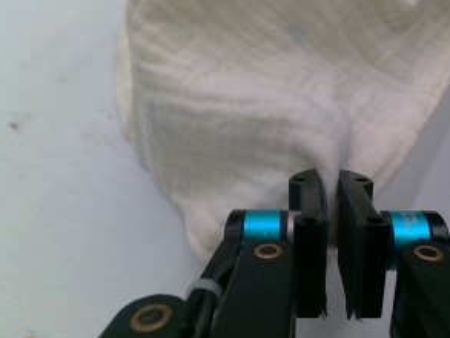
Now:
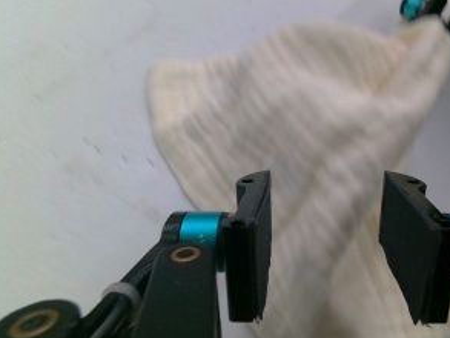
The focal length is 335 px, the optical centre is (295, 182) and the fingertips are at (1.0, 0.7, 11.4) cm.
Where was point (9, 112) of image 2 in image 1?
[39, 95]
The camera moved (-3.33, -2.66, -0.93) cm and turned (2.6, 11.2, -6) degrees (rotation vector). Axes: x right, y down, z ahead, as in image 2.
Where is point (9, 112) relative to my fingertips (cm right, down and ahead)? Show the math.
Match in image 1: (39, 95)
Lens distortion: small
Corrected for the turn = (39, 95) rotated by (-2.6, -11.2, 6) degrees = (-67, 61)
Disparity in x = -67 - 9 = -76 px
Pixels from centre = -67 - 295 = -362 px
Depth = (focal length · move right - pixels from centre · move ahead) / disparity = (335 · (-3.33) - (-362) · (-0.93)) / (-76) = (-1115.55 - 336.66) / (-76) = -1452.21 / (-76) = 19.1 cm
Right of the camera ≈ -16.5 cm
Down from the camera ≈ -4.1 cm
Offset = (right, down, depth) - fingertips = (-16.5, -4.1, 19.1) - (1.0, 0.7, 11.4) = (-17.5, -4.8, 7.7) cm
Between the fingers? no
